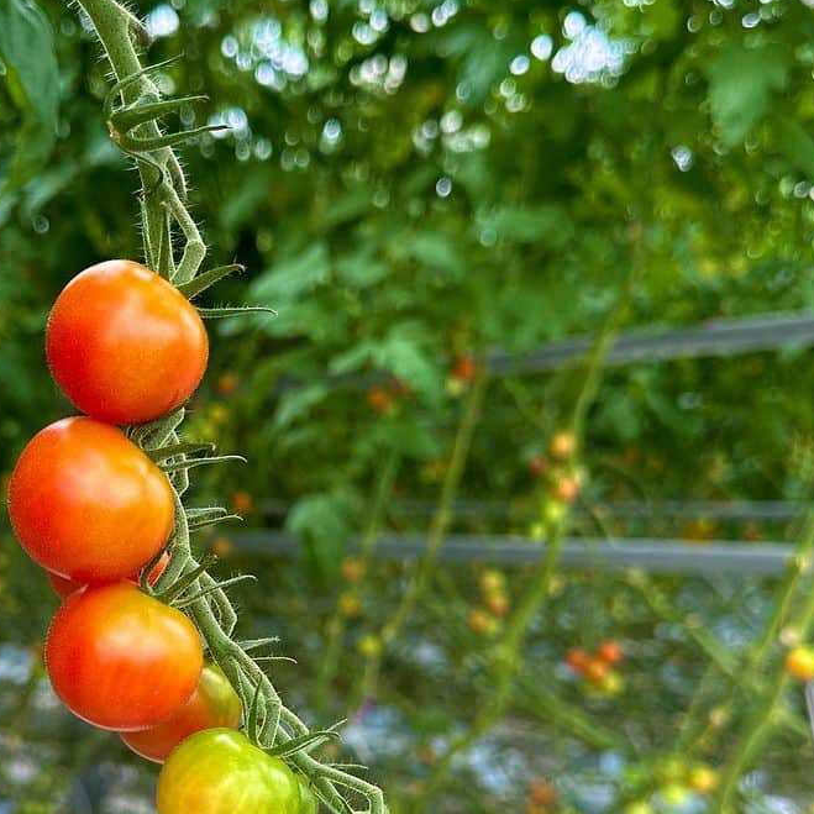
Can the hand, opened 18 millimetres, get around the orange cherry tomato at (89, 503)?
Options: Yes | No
No
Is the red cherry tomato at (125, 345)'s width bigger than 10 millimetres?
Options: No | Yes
Yes
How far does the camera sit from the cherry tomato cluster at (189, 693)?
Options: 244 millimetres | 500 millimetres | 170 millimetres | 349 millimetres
349 millimetres
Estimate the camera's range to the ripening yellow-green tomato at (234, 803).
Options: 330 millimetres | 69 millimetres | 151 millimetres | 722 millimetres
330 millimetres
